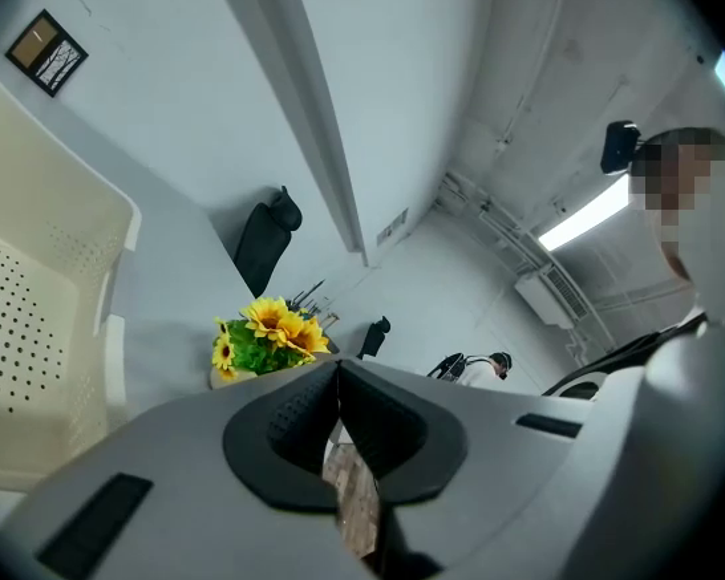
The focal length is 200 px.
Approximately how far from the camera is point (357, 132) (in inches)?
31.45

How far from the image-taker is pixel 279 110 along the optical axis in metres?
0.576

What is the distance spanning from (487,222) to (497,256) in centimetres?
72.9

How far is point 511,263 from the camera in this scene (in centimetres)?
264.9

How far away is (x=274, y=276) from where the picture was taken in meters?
1.546

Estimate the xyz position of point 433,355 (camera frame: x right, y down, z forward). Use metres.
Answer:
(0.948, 0.870, 2.602)

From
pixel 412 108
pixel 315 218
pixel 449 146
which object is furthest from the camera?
pixel 449 146

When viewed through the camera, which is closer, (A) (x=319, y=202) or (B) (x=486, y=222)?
(A) (x=319, y=202)

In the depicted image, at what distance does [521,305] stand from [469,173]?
2025mm

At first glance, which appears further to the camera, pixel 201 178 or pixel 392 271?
pixel 392 271

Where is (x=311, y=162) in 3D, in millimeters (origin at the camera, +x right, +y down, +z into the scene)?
(-265, -687, 927)

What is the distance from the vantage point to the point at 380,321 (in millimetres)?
2587

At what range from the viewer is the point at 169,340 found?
0.204 metres

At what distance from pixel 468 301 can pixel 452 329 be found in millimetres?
452

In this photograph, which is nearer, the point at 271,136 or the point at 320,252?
the point at 271,136

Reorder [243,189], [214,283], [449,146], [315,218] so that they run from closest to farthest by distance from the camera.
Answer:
[214,283] → [243,189] → [315,218] → [449,146]

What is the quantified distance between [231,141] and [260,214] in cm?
32.9

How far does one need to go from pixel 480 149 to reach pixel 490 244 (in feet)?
4.914

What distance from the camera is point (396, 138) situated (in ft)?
3.444

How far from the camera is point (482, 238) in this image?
9.011 feet

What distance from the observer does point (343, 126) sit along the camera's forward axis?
71.5cm

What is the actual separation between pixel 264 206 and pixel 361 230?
108.0 centimetres

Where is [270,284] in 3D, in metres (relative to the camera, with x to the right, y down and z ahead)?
(-0.779, -0.036, 1.588)
